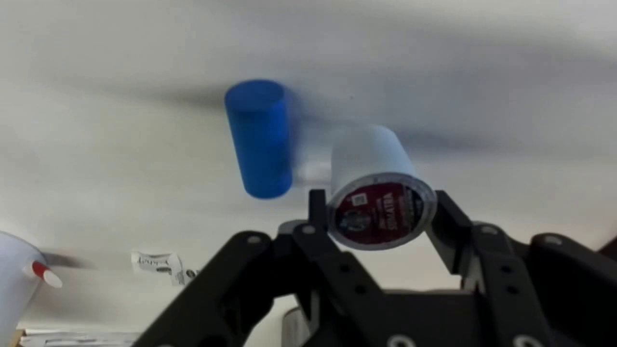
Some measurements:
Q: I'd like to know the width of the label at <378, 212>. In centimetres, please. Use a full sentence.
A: The label at <378, 212> is approximately 3.9 centimetres in width.
